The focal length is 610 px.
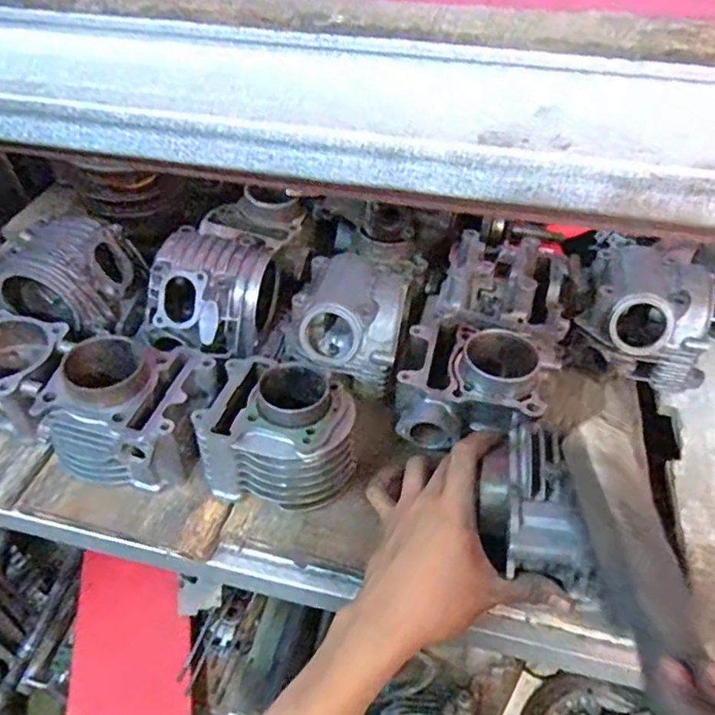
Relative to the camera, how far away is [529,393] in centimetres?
51.1

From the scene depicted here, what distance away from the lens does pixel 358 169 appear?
18.3cm

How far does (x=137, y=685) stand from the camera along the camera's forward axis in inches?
34.15

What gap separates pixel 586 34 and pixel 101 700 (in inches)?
39.40

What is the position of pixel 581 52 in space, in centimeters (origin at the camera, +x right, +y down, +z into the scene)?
(6.4, -8.7, 17.5)

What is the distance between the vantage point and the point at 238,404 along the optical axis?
19.26 inches

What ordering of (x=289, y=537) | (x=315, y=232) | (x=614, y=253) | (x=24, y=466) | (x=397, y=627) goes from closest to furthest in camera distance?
(x=397, y=627), (x=289, y=537), (x=24, y=466), (x=614, y=253), (x=315, y=232)

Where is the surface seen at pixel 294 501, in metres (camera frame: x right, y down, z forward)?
(-0.051, 0.117, 0.496)

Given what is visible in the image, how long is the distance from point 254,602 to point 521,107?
931 millimetres

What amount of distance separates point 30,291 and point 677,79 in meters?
0.610

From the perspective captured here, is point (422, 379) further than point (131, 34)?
Yes

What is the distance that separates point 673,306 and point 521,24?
447mm

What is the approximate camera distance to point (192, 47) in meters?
0.194

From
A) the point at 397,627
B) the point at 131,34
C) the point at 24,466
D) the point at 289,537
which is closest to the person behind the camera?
the point at 131,34

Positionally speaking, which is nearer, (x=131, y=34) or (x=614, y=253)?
(x=131, y=34)

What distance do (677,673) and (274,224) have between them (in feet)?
1.797

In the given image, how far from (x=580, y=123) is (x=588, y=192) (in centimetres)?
1.9

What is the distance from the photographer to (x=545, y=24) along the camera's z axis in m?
0.184

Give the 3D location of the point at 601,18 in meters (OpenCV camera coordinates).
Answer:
(0.075, -0.104, 0.187)

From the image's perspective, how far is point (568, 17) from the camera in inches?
7.37

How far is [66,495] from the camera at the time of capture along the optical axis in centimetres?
50.9

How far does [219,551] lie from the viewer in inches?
19.38
